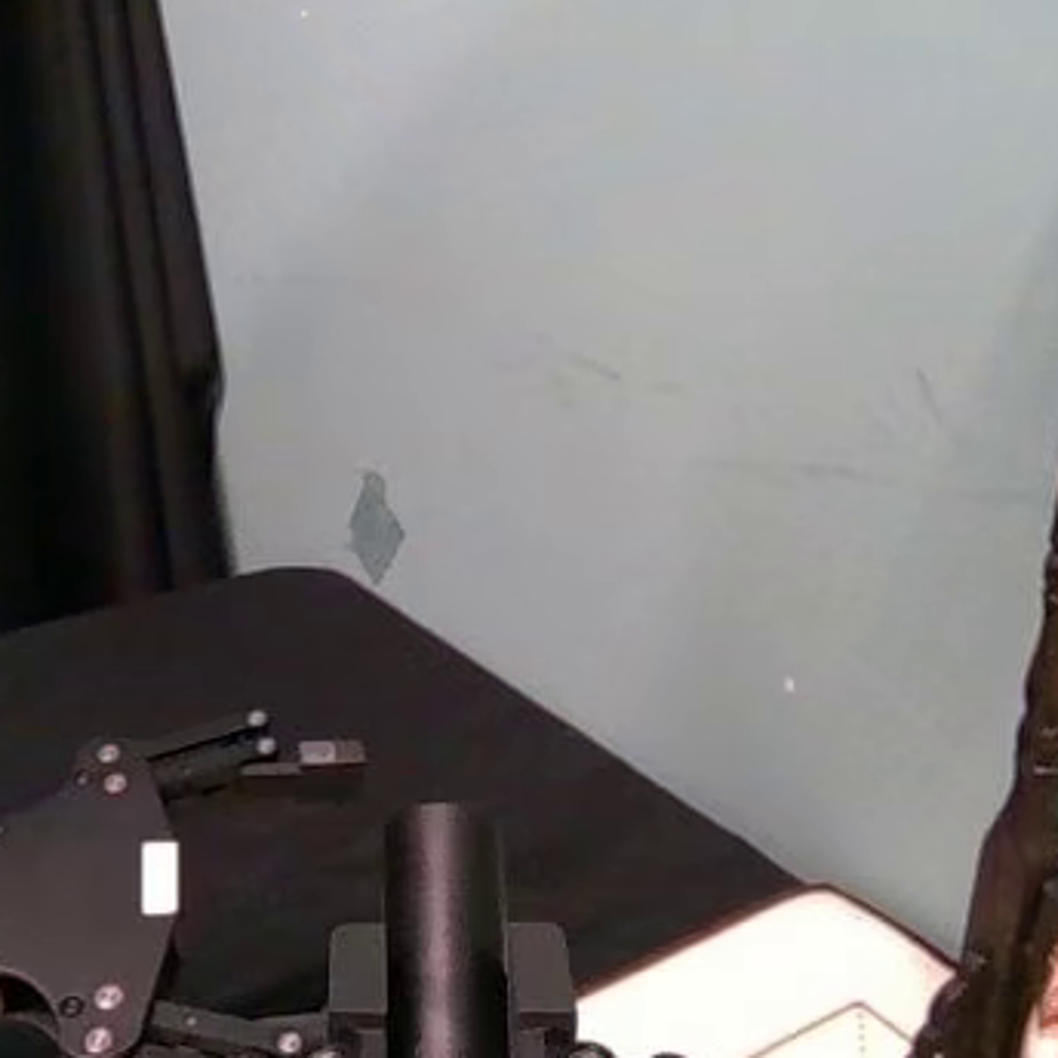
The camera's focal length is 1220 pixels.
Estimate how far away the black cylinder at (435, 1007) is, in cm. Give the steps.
Physical size ≈ 1.5 cm
Edge pixels: (389, 1007), (509, 1007)
Apparent size = 509 - 389 = 120 px
Depth = focal length * physical size / apparent size = 1220 * 1.5 / 120 = 15.2 cm
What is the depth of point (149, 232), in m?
0.88
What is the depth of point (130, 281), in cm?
88.9
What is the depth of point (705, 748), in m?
0.53
